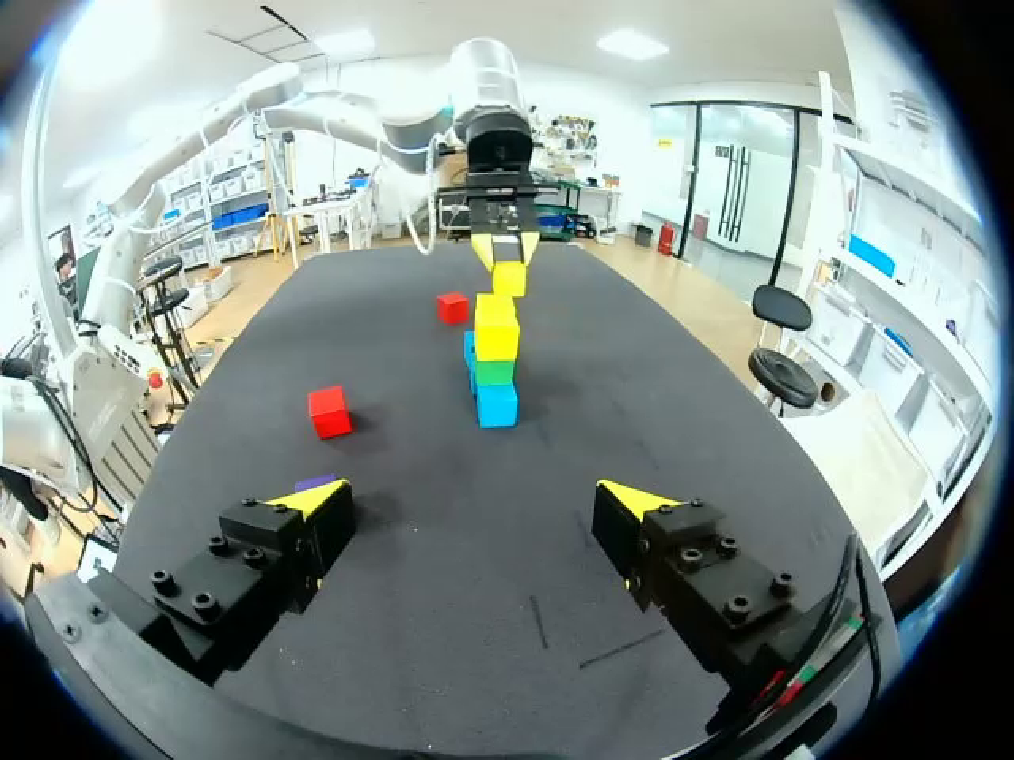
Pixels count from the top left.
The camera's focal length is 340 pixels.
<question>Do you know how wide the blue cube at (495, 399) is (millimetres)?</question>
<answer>32 mm</answer>
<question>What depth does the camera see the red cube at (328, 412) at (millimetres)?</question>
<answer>246 mm</answer>
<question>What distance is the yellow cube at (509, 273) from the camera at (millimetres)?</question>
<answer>330 mm</answer>
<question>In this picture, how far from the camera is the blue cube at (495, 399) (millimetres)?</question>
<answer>270 mm</answer>
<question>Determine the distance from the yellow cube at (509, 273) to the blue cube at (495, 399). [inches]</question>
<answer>5.4 in</answer>
